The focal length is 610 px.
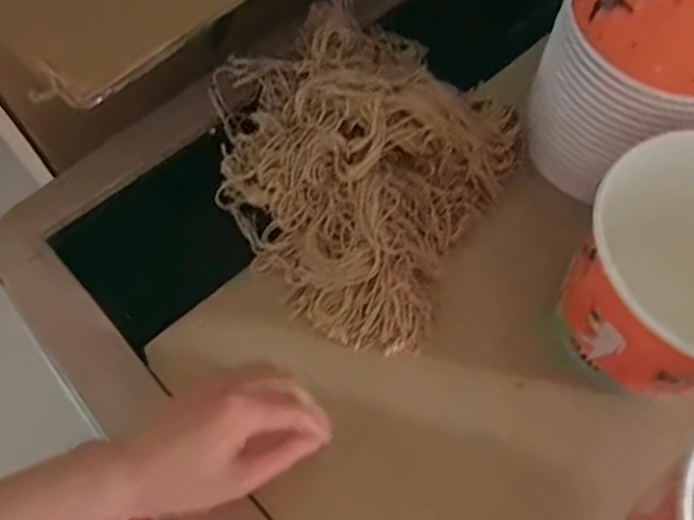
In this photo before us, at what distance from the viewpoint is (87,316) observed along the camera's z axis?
560mm

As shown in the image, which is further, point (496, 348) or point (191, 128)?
point (191, 128)

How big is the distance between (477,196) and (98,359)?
0.387 meters

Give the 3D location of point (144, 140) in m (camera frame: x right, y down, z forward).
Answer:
(-0.181, -0.107, 0.547)

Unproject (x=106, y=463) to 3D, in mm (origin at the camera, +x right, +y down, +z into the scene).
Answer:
(-132, 112, 332)

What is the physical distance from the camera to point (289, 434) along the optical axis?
35.7 centimetres

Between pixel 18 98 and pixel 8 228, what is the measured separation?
0.139m

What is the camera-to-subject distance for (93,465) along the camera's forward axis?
1.096 feet

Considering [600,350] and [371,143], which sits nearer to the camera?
[600,350]

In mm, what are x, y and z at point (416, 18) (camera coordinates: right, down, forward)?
(70, -240, 608)

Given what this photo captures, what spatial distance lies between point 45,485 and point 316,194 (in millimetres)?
270

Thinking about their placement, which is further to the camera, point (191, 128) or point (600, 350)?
point (191, 128)

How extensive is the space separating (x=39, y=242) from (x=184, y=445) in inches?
10.63

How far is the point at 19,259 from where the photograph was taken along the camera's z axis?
1.654 ft

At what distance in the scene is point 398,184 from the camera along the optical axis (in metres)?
0.477

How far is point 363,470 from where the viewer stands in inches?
18.92

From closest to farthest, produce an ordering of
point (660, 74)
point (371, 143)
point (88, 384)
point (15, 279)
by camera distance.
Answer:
1. point (660, 74)
2. point (371, 143)
3. point (15, 279)
4. point (88, 384)

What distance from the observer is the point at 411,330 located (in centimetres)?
46.2

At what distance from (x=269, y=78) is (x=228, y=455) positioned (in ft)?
1.139

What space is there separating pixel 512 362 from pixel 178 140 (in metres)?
0.349

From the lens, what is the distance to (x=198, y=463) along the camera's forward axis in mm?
337

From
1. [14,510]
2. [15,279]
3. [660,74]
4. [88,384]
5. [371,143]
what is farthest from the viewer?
[88,384]

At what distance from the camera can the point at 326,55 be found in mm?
504
